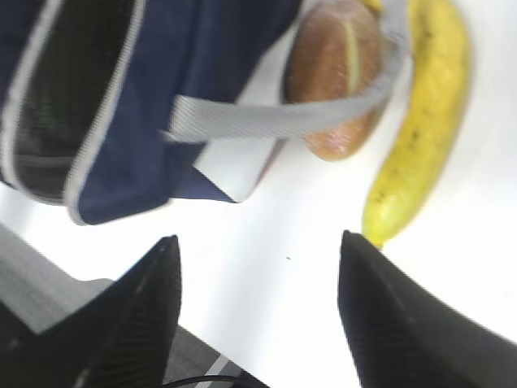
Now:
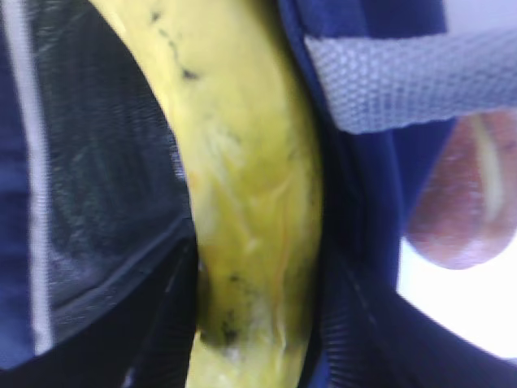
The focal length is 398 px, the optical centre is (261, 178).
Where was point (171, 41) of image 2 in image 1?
out of view
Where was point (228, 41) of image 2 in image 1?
out of view
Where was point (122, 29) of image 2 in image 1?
out of view
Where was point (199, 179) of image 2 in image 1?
out of view
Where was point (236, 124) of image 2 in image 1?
out of view
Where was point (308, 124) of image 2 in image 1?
out of view
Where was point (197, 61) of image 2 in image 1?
out of view
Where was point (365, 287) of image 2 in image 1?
on the gripper
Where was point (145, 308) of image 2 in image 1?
on the gripper
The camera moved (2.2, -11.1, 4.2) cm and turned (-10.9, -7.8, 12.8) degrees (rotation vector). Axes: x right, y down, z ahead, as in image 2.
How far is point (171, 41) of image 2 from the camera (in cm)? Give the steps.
In image 1: out of view, so can't triangulate
Depth by eye: about 8.9 cm
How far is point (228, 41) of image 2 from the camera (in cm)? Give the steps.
In image 1: out of view, so can't triangulate
Depth by eye: about 8.7 cm
